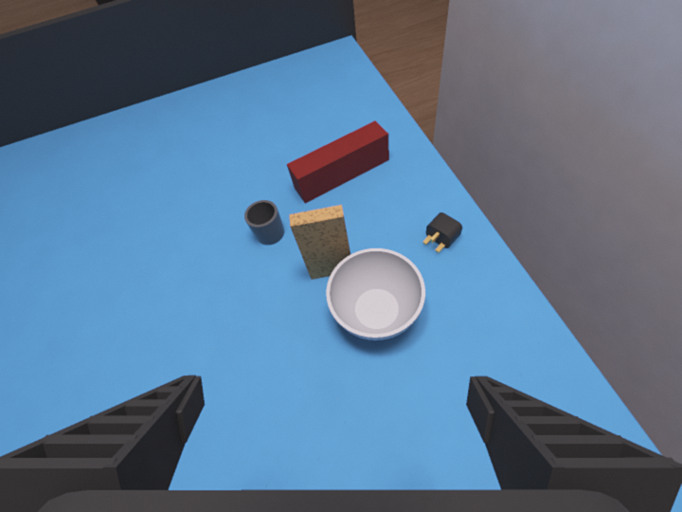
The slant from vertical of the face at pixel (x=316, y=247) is 0°.
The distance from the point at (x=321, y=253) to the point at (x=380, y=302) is 0.106 m.
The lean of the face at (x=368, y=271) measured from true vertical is 30°.
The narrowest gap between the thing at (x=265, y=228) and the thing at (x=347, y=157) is 0.051 m.
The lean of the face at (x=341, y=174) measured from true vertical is 0°.
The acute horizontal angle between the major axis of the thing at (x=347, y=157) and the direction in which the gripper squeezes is 30°.
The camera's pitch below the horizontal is 58°.
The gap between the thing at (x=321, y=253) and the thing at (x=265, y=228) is 0.073 m.
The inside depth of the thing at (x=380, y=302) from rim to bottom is 0.057 m.
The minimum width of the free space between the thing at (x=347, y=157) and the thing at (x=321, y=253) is 0.126 m.
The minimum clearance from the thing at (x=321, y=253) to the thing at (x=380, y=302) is 0.006 m.
